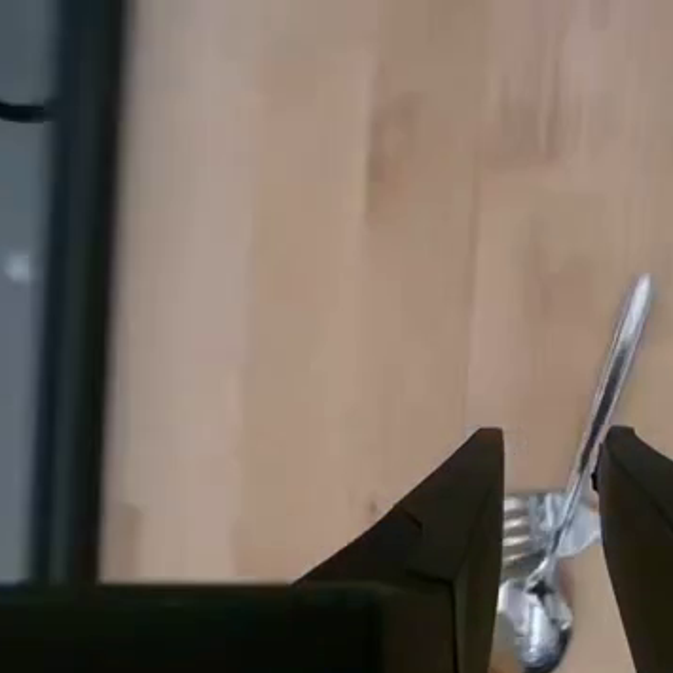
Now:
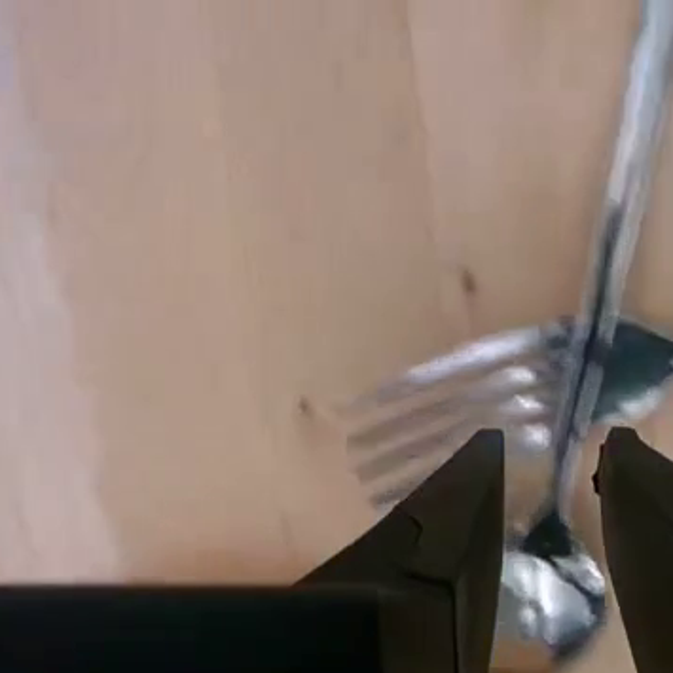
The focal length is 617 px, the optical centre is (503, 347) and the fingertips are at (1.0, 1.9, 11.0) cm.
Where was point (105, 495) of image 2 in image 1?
[235, 538]
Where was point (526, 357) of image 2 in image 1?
[517, 512]
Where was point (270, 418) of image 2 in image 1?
[349, 505]
